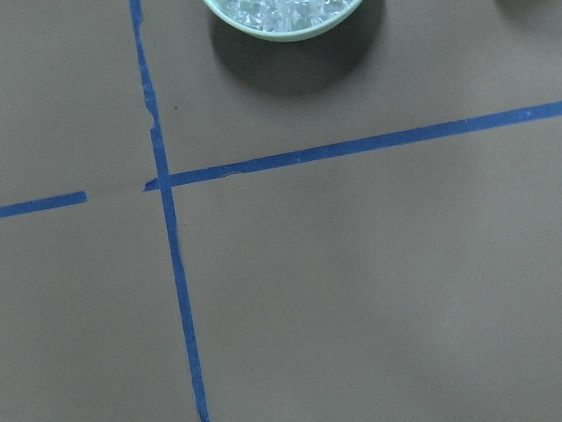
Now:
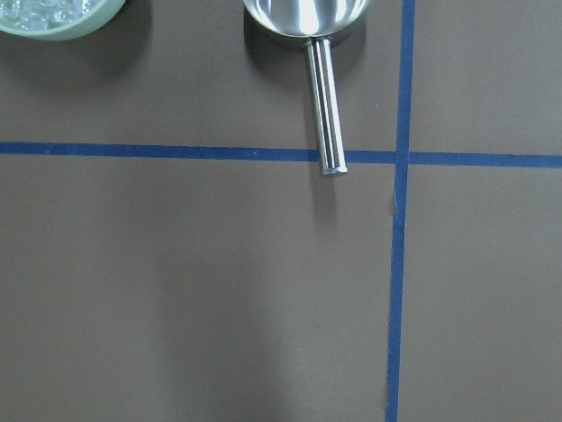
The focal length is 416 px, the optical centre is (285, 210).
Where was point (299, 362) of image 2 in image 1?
out of view
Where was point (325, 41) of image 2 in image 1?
out of view
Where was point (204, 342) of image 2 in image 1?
[506, 330]
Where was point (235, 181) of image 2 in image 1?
[510, 149]
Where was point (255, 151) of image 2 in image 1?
[527, 112]
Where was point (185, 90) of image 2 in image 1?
[434, 63]
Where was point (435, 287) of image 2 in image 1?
out of view
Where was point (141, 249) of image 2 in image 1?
[417, 242]
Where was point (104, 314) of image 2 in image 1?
[389, 317]
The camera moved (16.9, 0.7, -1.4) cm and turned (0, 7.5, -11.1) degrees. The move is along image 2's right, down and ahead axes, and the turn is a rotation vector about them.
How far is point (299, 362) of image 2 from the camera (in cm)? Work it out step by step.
Match in image 1: out of view, so can't triangulate
Depth ~ 34.0 cm
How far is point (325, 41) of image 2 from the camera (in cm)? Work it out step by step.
Match in image 1: out of view, so can't triangulate
Depth ~ 28.7 cm
